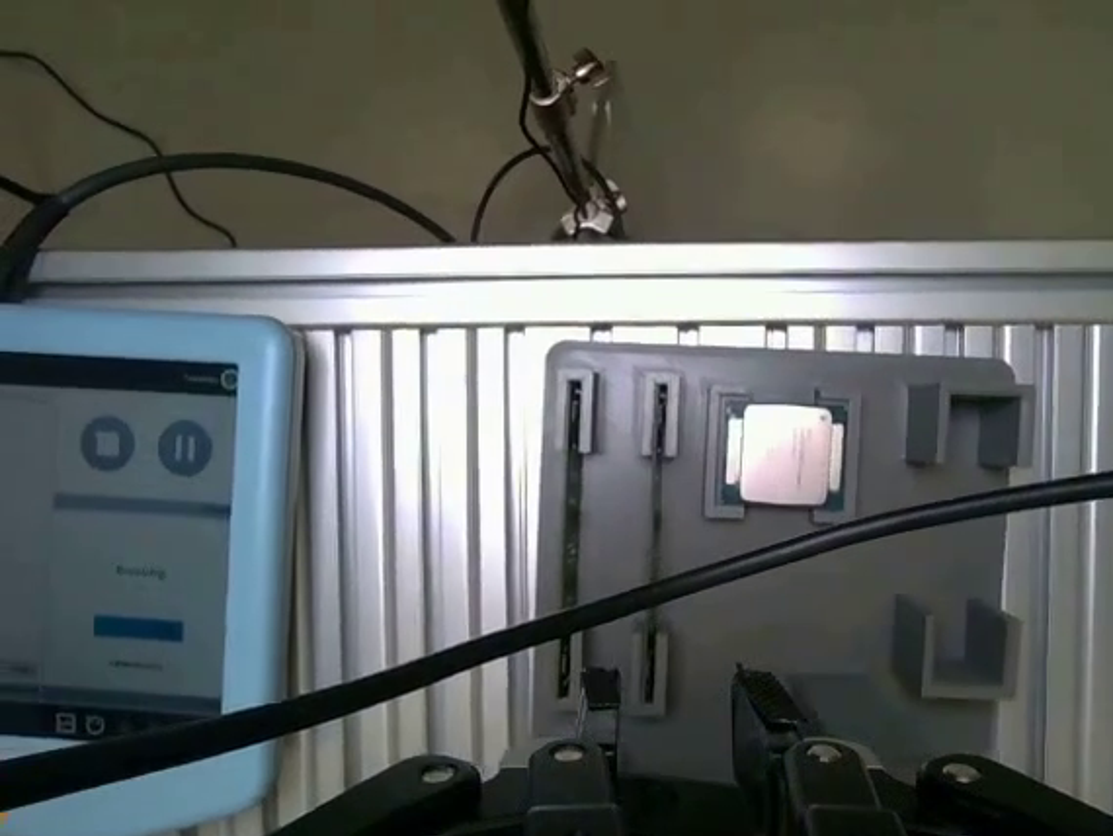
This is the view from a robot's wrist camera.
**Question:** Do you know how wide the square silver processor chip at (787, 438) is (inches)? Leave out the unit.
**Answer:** 1.5

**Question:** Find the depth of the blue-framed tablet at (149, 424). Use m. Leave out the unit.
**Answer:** 0.323

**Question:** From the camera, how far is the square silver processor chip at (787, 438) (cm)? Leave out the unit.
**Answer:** 32.7

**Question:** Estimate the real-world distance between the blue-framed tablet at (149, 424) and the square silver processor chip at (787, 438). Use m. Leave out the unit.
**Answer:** 0.271

